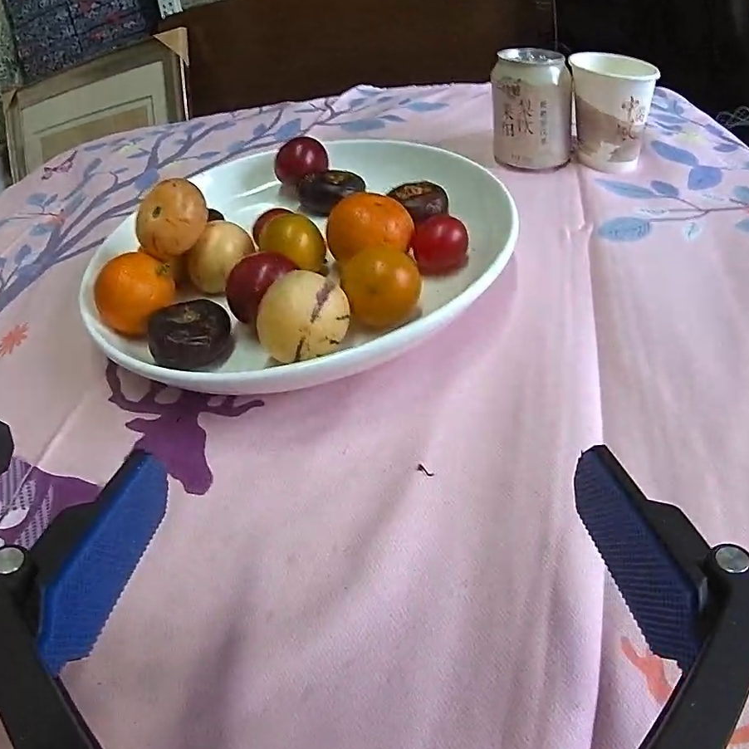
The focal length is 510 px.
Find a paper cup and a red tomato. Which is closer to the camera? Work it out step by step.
Paper cup: pixel (611, 85), depth ≈ 31.5 cm
Red tomato: pixel (441, 239), depth ≈ 26.4 cm
Comparison: 26.4 < 31.5
Answer: red tomato
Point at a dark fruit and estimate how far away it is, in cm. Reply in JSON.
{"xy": [192, 332], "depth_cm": 22.6}
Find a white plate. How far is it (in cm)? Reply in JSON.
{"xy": [242, 186], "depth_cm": 37.5}
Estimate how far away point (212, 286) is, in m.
0.275
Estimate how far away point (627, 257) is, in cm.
26.9
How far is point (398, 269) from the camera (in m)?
0.229
